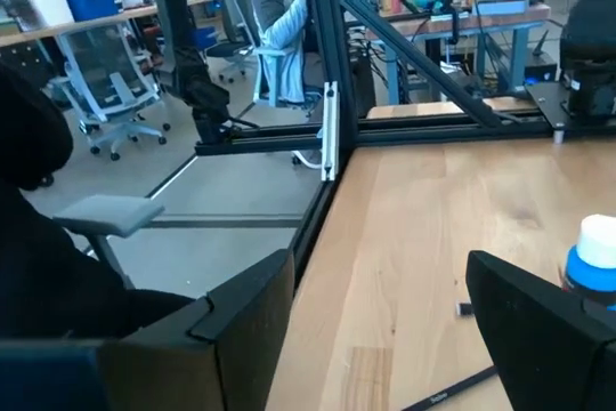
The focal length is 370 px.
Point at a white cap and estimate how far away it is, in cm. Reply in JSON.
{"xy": [608, 232], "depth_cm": 21.2}
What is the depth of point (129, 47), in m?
3.204
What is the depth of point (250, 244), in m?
1.848
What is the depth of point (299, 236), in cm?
41.4
